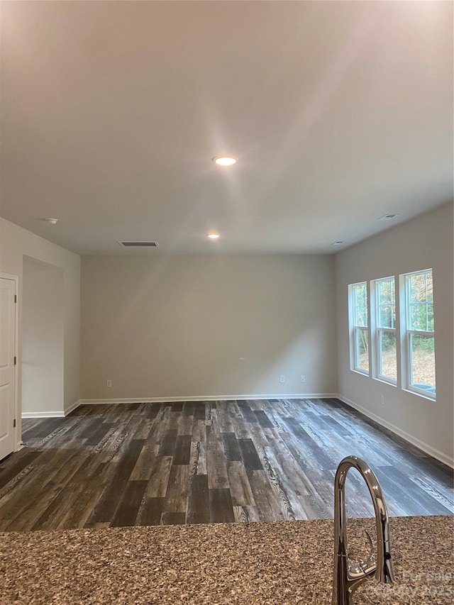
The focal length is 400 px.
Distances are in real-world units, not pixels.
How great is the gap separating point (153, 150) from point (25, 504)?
297 centimetres

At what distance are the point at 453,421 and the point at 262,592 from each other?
3752 millimetres

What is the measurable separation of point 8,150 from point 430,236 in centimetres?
401

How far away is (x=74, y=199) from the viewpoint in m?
3.64

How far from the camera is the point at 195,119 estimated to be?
2.14 m

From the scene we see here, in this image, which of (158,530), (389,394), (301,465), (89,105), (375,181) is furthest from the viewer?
(389,394)

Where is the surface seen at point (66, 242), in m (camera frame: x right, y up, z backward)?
(-2.34, 0.87, -5.83)

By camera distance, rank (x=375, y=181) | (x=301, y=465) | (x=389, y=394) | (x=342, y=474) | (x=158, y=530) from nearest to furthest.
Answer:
1. (x=342, y=474)
2. (x=158, y=530)
3. (x=375, y=181)
4. (x=301, y=465)
5. (x=389, y=394)

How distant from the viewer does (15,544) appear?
1.10 m

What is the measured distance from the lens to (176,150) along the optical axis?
2553 mm

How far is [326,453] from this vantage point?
4.39 meters

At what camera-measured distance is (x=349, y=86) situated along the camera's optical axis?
1.85m

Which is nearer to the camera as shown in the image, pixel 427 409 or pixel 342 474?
pixel 342 474

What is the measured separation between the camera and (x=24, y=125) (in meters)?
2.19

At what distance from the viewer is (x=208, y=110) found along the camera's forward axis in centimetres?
205

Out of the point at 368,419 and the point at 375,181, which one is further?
the point at 368,419

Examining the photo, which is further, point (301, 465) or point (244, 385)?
point (244, 385)

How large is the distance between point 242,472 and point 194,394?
134 inches

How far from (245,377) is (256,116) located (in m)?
5.68

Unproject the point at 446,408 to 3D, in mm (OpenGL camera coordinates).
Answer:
(2222, -1077, -4059)

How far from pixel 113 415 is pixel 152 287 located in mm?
2281

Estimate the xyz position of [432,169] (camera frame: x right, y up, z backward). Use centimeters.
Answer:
(154, 99, -300)

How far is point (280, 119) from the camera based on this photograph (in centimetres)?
215
